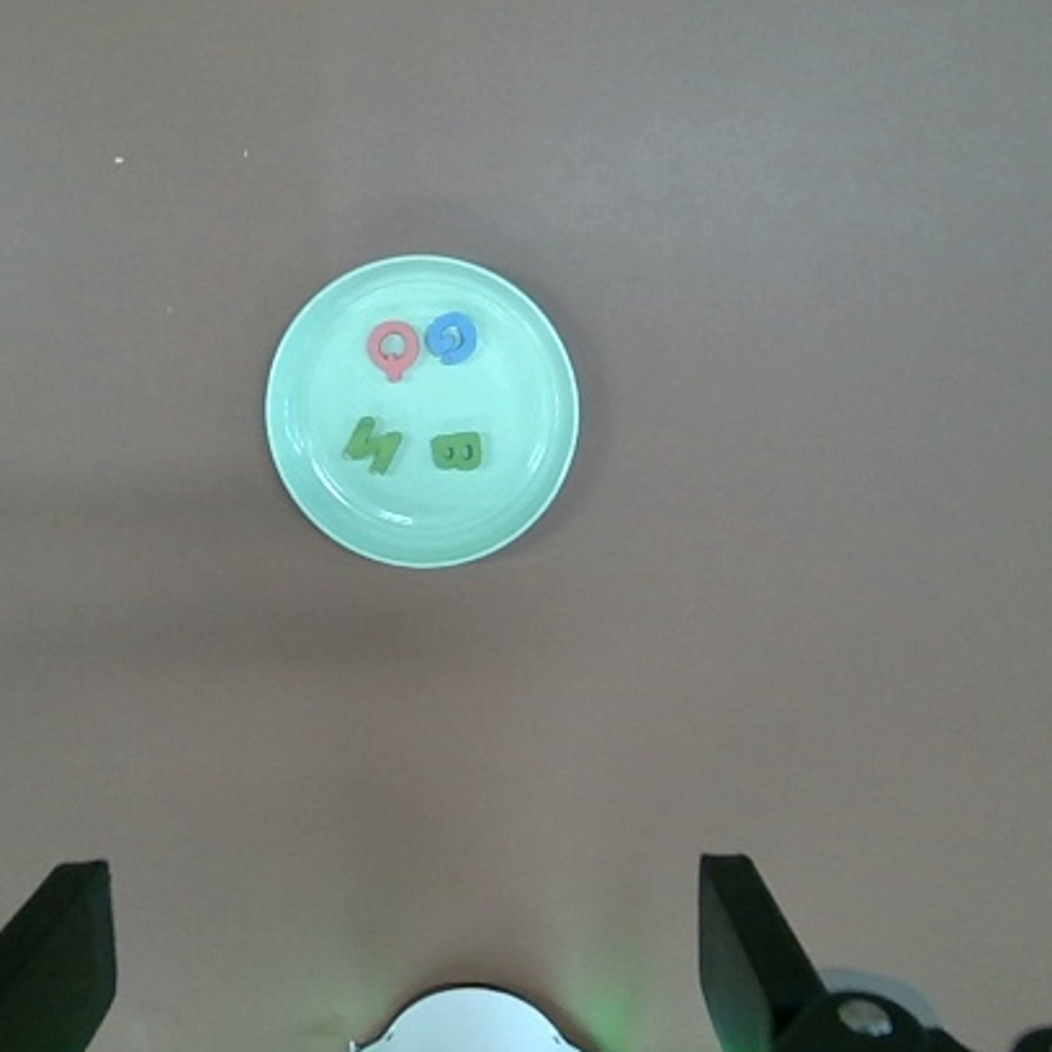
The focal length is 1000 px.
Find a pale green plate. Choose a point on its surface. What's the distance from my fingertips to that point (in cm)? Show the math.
Where the fingertips would meet: pixel (405, 875), depth ≈ 16.4 cm
Pale green plate: pixel (428, 353), depth ≈ 64.3 cm
Forward = object depth - fingertip depth = 64.3 - 16.4 = 47.9 cm
Right of the fingertips ≈ -1.7 cm
Down from the fingertips ≈ -16.3 cm
Distance = √(forward² + right² + down²) = √(47.9² + (-1.7)² + (-16.3)²) = 50.6 cm
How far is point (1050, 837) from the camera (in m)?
0.70
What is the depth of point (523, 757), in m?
0.70
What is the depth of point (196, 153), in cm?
62.9
